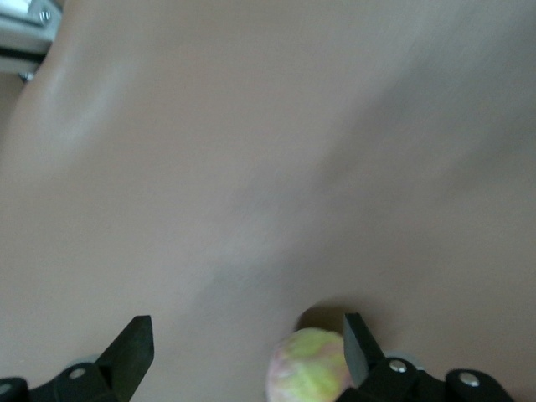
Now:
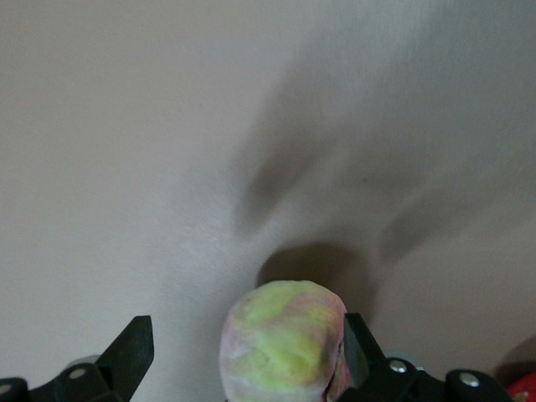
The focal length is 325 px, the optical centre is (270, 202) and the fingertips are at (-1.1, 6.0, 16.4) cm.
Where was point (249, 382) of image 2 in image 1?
[289, 394]
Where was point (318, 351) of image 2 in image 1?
[338, 382]
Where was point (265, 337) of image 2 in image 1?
[304, 367]
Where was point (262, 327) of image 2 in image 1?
[303, 360]
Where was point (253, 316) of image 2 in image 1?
[296, 352]
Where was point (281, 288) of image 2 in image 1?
[317, 335]
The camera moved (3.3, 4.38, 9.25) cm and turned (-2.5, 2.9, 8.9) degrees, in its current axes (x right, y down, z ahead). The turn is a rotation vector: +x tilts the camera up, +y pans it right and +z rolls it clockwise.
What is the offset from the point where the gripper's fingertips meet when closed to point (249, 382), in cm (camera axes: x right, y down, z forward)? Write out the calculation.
Same point in image 1: (289, 394)
Lens distortion: small
Corrected for the turn = (289, 394) rotated by (2.5, -2.9, -8.9) degrees = (300, 371)
Shift in x = 300 − 249 = 51 px
Pixels from centre = 300 − 270 = 30 px
Depth = (focal length × move right − pixels from centre × move ahead) ÷ shift = (325 × 3.3 − 30 × 9.25) ÷ 51 = (1072.5 − 277.5) ÷ 51 = 795 ÷ 51 = 15.6 cm
Right of the camera = (x − centre x) × depth ÷ focal length = (249 − 270) × 15.6 ÷ 325 = -1.0 cm
Down from the camera = (y − centre y) × depth ÷ focal length = (382 − 202) × 15.6 ÷ 325 = 8.6 cm
Offset = (right, down, depth) − fingertips = (-1.0, 8.6, 15.6) − (-1.1, 6.0, 16.4) = (0.1, 2.6, -0.8) cm
Between the fingers? no
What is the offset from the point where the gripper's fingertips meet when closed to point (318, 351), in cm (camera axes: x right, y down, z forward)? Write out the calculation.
Same point in image 1: (338, 382)
Lens distortion: small
Corrected for the turn = (338, 382) rotated by (2.5, -2.9, -8.9) degrees = (345, 351)
Shift in x = 345 − 318 = 27 px
Pixels from centre = 345 − 270 = 75 px
Depth = (focal length × move right − pixels from centre × move ahead) ÷ shift = (325 × 3.3 − 75 × 9.25) ÷ 27 = (1072.5 − 693.75) ÷ 27 = 378.75 ÷ 27 = 14.0 cm
Right of the camera = (x − centre x) × depth ÷ focal length = (318 − 270) × 14.0 ÷ 325 = 2.1 cm
Down from the camera = (y − centre y) × depth ÷ focal length = (351 − 202) × 14.0 ÷ 325 = 6.4 cm
Offset = (right, down, depth) − fingertips = (2.1, 6.4, 14.0) − (-1.1, 6.0, 16.4) = (3.2, 0.4, -2.4) cm
Between the fingers? maybe
